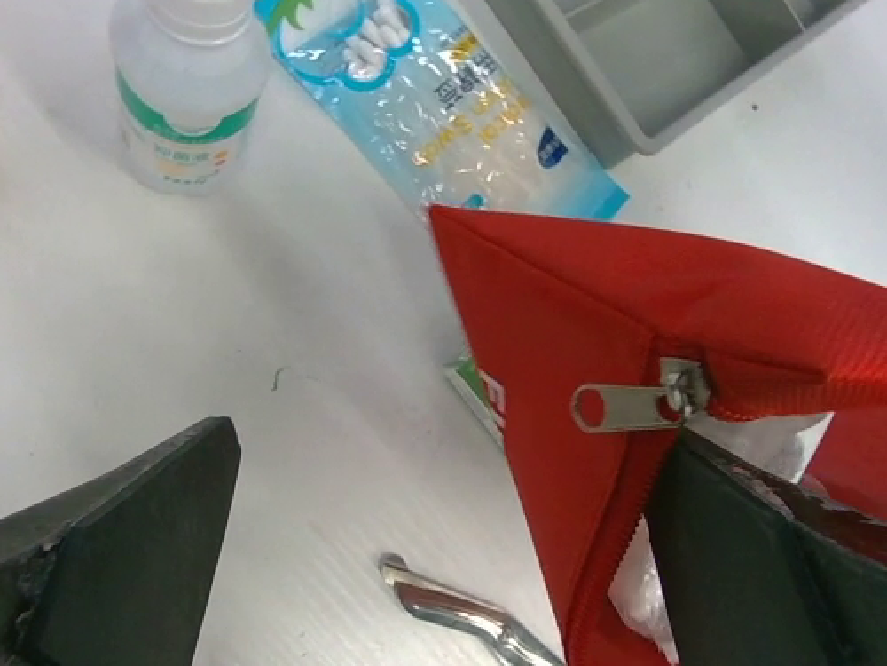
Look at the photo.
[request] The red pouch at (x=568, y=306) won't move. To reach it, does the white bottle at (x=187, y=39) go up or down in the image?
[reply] Down
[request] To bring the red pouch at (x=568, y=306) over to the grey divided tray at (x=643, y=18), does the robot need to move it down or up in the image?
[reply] Up
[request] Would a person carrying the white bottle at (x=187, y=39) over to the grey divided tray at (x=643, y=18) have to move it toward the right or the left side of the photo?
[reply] Right
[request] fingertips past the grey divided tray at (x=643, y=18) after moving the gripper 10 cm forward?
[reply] No
